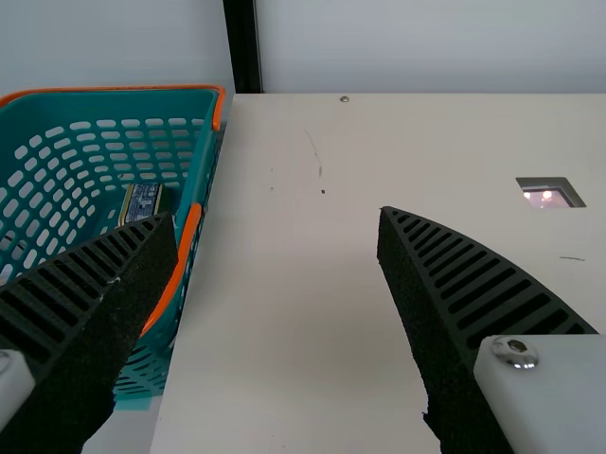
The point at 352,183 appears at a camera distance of 42.8 centimeters.
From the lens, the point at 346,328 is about 31.3 centimeters away.
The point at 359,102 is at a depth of 54.0 centimeters.
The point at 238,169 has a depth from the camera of 44.6 centimeters.
